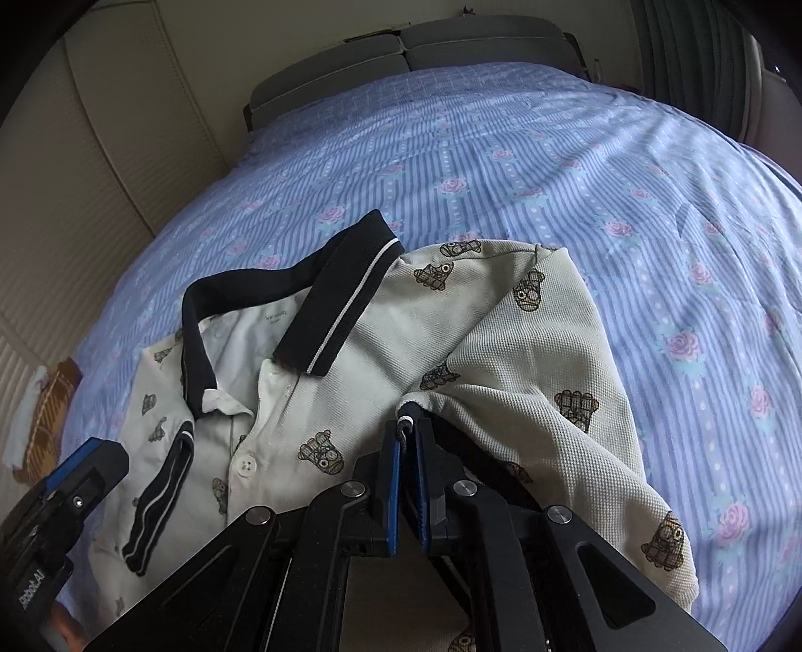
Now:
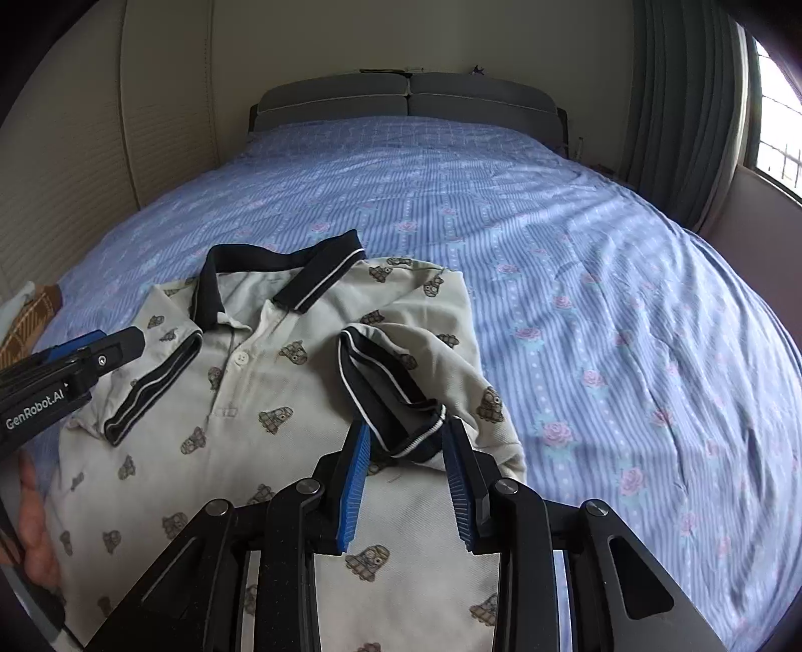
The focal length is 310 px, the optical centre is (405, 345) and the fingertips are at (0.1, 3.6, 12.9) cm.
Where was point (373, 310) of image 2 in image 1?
[438, 360]
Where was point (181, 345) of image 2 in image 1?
[172, 448]
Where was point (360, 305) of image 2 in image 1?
[413, 347]
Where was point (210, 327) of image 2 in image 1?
[201, 414]
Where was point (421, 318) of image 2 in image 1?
[525, 365]
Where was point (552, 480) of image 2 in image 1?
[717, 594]
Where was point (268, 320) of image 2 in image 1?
[272, 396]
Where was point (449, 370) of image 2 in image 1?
[599, 497]
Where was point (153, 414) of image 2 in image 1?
[167, 542]
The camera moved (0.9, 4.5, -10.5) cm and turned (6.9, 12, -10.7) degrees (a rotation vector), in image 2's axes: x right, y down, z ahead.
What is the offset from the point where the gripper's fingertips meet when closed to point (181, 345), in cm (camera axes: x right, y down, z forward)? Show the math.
In image 1: (172, 448)
Lens distortion: too large to triangulate
Estimated depth: about 20.5 cm
Right of the camera: about -18.4 cm
Down from the camera: about 0.0 cm
Offset = (right, down, depth) - fingertips = (-18.4, 0.0, 20.5) - (0.1, 3.6, 12.9) = (-18.5, -3.6, 7.6) cm
Would closing now pinch that exact spot? no
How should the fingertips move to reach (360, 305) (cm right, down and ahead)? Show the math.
In image 1: (413, 347)
Lens distortion: small
With the camera's turn undone = (413, 347) rotated by (-6.9, -12, 10.7) degrees = (343, 380)
Parallax in y = 380 - 305 = 75 px
Pixels from centre = 380 - 345 = 35 px
Depth = (focal length * move down - pixels from centre * move ahead) / parallax = (310 * 4.5 - 35 * (-10.5)) / 75 = (1395 - (-367.5)) / 75 = 1762.5 / 75 = 23.5 cm
Right of the camera = (x - centre x) * depth / focal length = (360 - 405) * 23.5 / 310 = -3.4 cm
Down from the camera = (y - centre y) * depth / focal length = (305 - 345) * 23.5 / 310 = -3.0 cm
Offset = (right, down, depth) - fingertips = (-3.4, -3.0, 23.5) - (0.1, 3.6, 12.9) = (-3.5, -6.6, 10.6) cm
Would closing now pinch that exact spot? no
